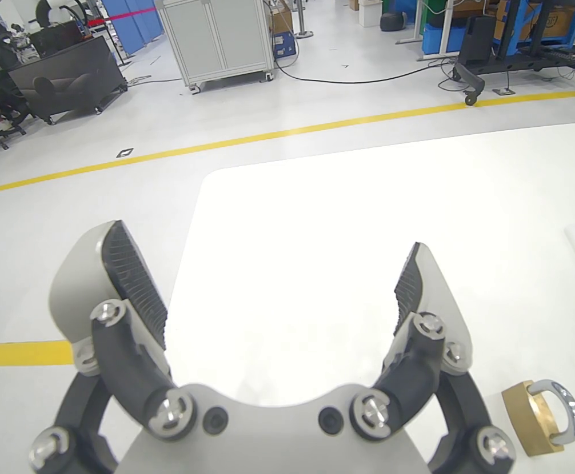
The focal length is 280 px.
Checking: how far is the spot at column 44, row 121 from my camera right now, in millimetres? 3072 millimetres
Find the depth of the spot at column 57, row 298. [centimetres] 8.2 centimetres
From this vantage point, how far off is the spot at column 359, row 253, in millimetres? 309 millimetres
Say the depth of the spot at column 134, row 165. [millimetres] 1964 millimetres
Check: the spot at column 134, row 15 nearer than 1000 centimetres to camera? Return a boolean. True
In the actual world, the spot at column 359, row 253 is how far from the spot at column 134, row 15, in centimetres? 622.4 centimetres
